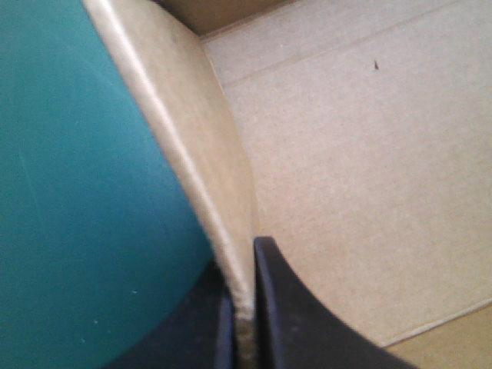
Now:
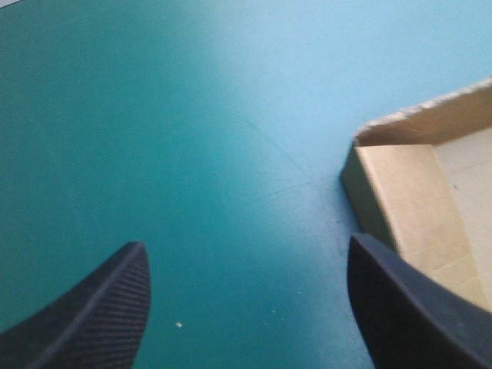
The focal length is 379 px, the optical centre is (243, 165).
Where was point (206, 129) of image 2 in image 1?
out of view
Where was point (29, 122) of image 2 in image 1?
out of view
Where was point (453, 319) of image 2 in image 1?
on the gripper
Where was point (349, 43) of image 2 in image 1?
out of view
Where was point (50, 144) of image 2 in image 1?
out of view
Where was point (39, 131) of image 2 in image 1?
out of view
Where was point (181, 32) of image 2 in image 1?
out of view
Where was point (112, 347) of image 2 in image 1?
on the gripper
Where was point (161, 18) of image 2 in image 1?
out of view
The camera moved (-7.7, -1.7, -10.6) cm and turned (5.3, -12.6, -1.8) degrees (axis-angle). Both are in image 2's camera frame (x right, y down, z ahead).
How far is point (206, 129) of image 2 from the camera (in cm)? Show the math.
Match in image 1: out of view, so can't triangulate
Depth ≈ 40.8 cm
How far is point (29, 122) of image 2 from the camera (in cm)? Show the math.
Match in image 1: out of view, so can't triangulate
Depth ≈ 44.1 cm
